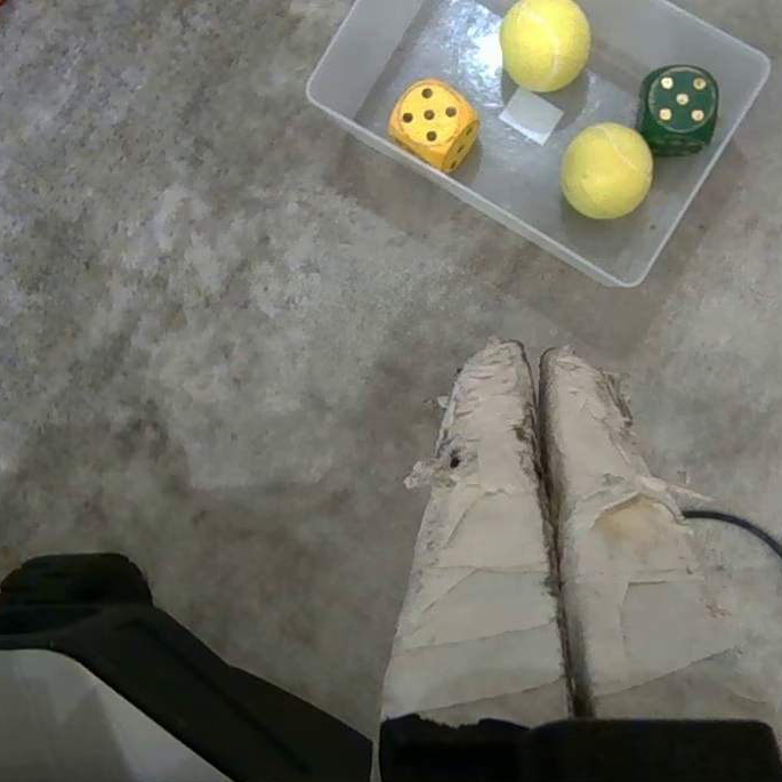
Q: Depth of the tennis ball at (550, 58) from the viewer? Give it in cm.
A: About 50.9 cm from the camera.
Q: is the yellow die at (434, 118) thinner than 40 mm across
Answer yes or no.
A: No
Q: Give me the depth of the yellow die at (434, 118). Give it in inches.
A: About 20.3 in.
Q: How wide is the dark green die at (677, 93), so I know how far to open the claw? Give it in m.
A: Looks like 0.053 m.
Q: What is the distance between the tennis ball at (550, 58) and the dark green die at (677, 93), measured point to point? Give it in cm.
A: About 9.1 cm apart.
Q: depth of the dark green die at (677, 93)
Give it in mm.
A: That's 504 mm.
